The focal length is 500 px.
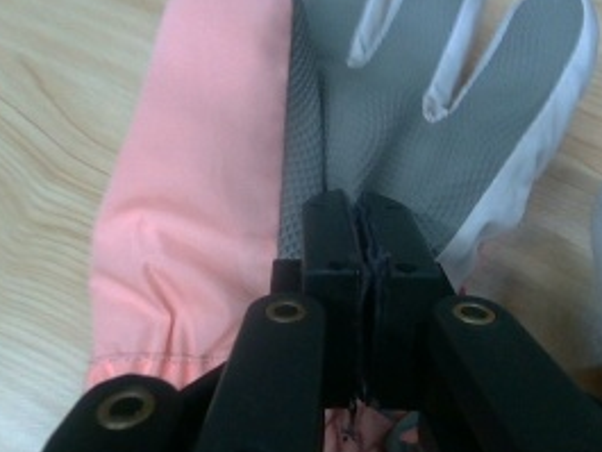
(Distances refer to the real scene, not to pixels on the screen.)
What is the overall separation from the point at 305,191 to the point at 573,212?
0.262 ft

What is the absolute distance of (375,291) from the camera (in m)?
0.081

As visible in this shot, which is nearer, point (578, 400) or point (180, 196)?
point (578, 400)

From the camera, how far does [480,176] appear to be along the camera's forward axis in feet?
0.355

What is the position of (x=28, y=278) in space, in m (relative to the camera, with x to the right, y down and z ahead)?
(-0.084, 0.016, 0.152)

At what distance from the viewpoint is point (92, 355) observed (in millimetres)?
133

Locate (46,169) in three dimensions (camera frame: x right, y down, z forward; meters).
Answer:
(-0.086, -0.019, 0.165)

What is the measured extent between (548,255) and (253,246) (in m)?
0.082

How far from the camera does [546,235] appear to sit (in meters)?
0.139

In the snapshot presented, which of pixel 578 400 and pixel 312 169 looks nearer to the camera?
pixel 578 400

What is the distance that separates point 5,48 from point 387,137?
155mm

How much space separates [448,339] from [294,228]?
0.178 feet

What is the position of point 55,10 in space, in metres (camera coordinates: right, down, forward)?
(-0.097, -0.085, 0.191)

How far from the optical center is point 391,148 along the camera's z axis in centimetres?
12.9

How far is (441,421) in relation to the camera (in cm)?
7.1

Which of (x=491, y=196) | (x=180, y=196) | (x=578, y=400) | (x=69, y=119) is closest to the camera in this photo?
(x=578, y=400)

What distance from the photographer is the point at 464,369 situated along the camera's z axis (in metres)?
0.061

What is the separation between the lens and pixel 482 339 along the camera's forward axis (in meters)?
0.065

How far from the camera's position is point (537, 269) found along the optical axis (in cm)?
13.6

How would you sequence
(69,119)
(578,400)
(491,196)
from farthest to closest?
(69,119)
(491,196)
(578,400)

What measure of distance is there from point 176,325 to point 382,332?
0.205 feet

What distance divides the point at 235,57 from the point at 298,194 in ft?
0.129

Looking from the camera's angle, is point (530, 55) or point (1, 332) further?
point (1, 332)
